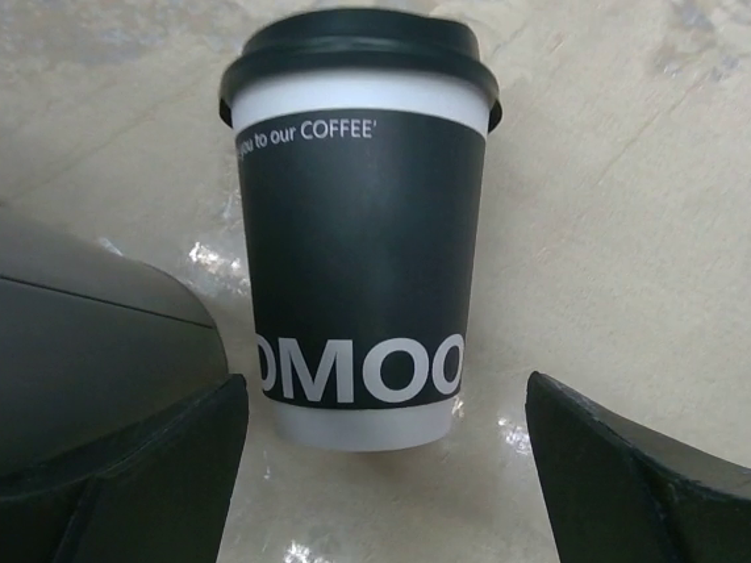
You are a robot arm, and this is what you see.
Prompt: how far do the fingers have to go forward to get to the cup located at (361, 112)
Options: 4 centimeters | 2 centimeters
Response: 4 centimeters

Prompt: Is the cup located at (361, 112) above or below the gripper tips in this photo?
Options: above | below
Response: above

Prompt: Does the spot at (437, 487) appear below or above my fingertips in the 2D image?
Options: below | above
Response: below

